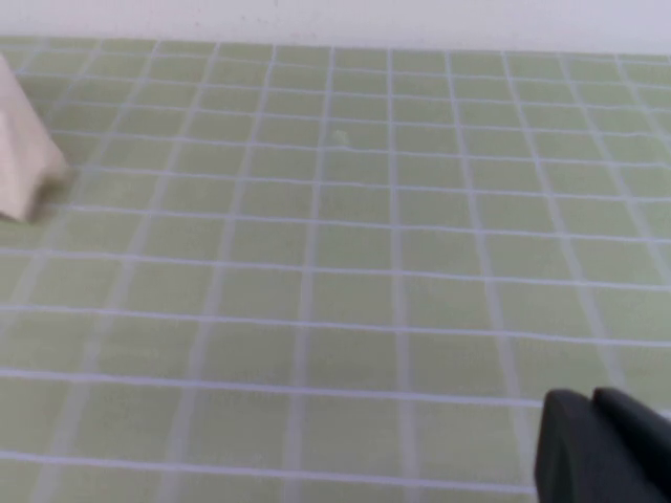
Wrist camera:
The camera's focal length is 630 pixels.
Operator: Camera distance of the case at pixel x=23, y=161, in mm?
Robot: 350 mm.
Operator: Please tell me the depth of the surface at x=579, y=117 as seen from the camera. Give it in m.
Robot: 0.484 m.
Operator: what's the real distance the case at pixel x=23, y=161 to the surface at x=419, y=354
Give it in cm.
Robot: 23.7 cm.
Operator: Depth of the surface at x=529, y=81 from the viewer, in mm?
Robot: 525 mm.
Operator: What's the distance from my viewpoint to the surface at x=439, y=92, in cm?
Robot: 50.6 cm.
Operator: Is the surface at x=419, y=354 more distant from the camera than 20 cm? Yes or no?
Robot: Yes.
